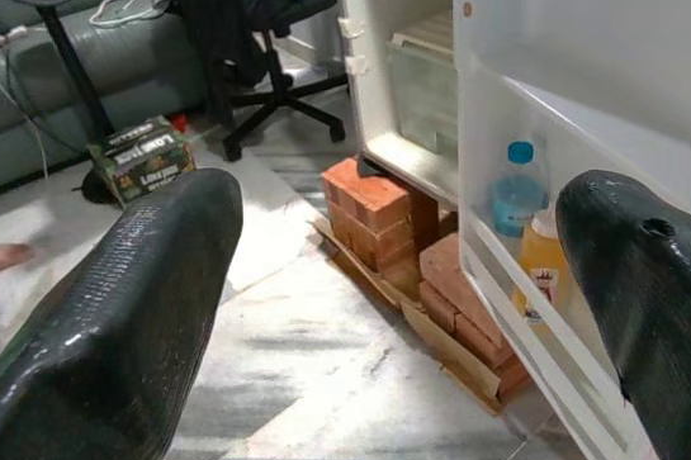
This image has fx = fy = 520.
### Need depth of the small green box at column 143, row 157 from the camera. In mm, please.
It's roughly 1355 mm from the lens.

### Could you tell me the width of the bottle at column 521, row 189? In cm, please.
Somewhere near 6.4 cm.

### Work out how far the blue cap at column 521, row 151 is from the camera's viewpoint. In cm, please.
Close to 57.6 cm.

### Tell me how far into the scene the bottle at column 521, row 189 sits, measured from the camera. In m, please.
Depth: 0.598 m.

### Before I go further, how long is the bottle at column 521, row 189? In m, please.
I make the bottle at column 521, row 189 about 0.114 m.

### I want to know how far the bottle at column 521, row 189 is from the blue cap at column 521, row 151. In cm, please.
roughly 4.9 cm

